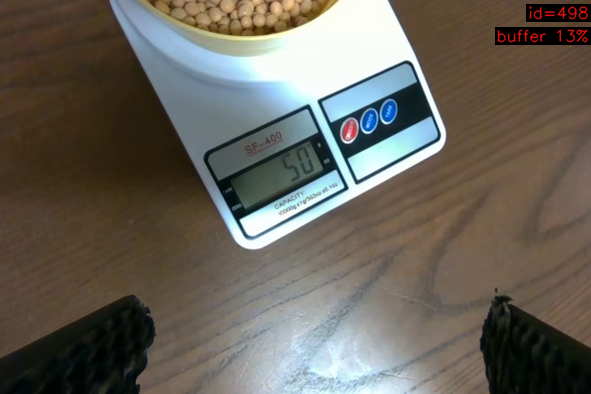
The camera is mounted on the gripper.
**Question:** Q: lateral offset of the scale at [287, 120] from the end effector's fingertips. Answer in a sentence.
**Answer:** For the fingers to line up with the scale at [287, 120], the hand should shift 2.0 centimeters to the left.

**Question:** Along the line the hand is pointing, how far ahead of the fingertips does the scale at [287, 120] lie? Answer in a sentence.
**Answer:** The along-axis distance from the fingertips to the scale at [287, 120] works out to 13.2 centimeters.

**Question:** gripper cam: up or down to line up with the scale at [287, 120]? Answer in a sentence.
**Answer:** For the fingers to point right at the scale at [287, 120], the wrist-cam view says move up.

